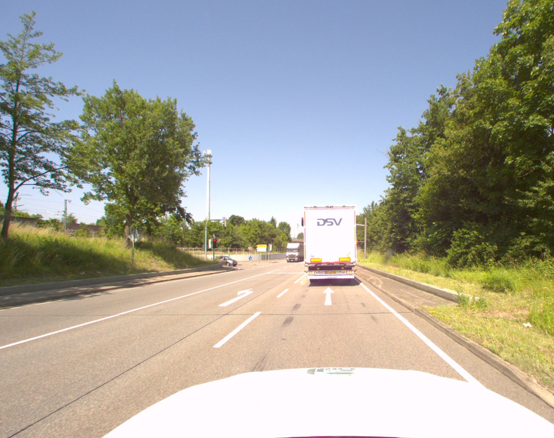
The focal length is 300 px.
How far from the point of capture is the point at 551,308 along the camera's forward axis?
18.1ft

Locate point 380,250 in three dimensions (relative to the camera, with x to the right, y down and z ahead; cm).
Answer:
(1316, 386, 3567)

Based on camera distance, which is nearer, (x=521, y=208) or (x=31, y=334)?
(x=31, y=334)

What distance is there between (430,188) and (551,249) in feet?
26.5

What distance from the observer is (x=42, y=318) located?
8602mm

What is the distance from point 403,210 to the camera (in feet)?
81.4

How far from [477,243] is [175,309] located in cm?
1259

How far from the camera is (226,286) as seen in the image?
53.0 feet

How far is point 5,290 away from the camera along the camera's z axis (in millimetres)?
11972

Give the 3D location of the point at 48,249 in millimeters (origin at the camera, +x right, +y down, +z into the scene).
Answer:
(-11575, 1711, 17642)

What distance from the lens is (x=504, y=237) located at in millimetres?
10631

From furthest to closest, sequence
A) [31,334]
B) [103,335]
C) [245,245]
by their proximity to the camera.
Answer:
1. [245,245]
2. [31,334]
3. [103,335]

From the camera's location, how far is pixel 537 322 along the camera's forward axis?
5.23 meters

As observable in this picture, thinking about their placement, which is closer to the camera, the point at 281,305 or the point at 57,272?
the point at 281,305

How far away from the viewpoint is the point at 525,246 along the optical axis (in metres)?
10.6

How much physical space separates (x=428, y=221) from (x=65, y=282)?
2207 centimetres

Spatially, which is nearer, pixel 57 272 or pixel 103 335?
pixel 103 335

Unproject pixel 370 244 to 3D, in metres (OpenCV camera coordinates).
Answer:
(14.61, 3.85, 44.27)

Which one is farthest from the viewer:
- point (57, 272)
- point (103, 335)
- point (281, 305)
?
point (57, 272)

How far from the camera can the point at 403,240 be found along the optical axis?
25.1 metres

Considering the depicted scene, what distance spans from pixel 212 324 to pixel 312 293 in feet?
19.5

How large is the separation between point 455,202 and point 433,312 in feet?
36.0

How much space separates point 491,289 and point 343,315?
5.62 m
